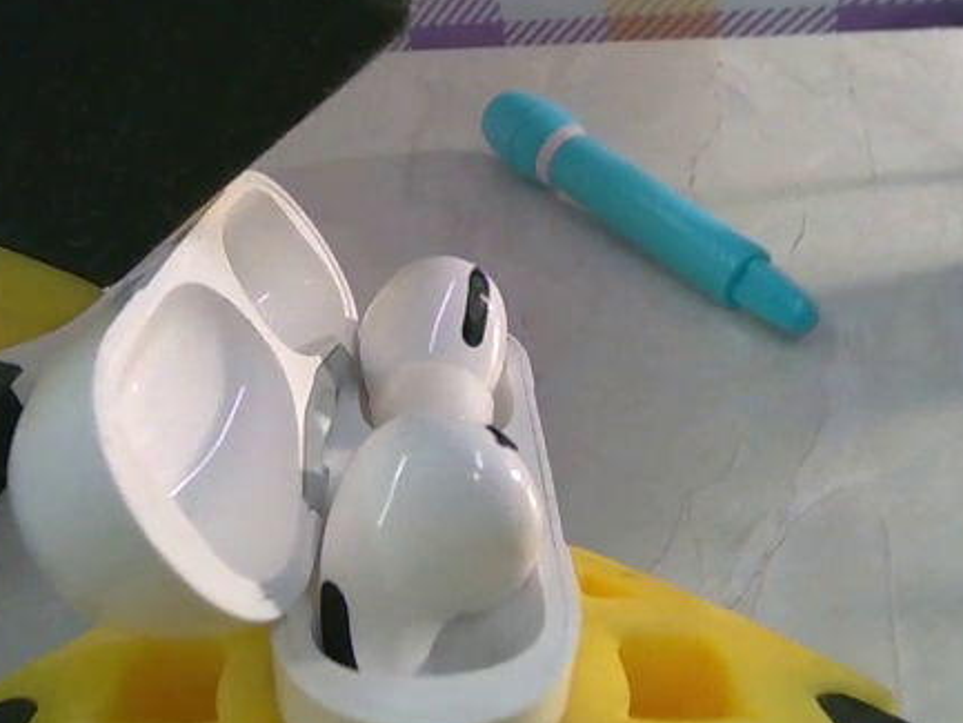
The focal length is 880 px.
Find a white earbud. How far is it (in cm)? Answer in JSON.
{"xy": [432, 539], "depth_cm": 5.4}
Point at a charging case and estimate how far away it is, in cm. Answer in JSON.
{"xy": [190, 432], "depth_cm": 5.9}
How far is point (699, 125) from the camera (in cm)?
54.1
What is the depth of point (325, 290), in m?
0.094
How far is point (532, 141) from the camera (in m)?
0.501
